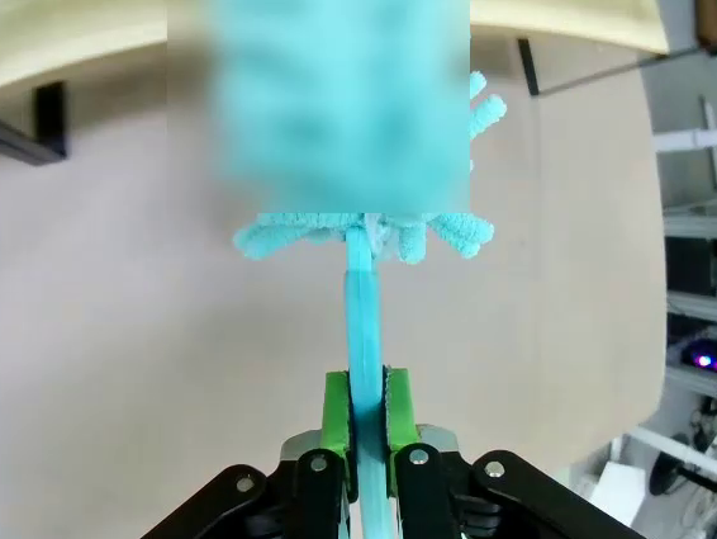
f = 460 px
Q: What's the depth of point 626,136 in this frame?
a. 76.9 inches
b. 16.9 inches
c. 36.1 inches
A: b. 16.9 inches
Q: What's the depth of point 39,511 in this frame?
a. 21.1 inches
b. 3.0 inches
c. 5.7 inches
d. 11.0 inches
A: d. 11.0 inches
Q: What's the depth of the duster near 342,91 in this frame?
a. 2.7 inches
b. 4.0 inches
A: b. 4.0 inches
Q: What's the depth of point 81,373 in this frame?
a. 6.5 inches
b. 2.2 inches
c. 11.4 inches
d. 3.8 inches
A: c. 11.4 inches
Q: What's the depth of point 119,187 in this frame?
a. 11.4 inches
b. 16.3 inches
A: a. 11.4 inches
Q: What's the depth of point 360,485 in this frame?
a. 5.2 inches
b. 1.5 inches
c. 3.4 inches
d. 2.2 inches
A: a. 5.2 inches
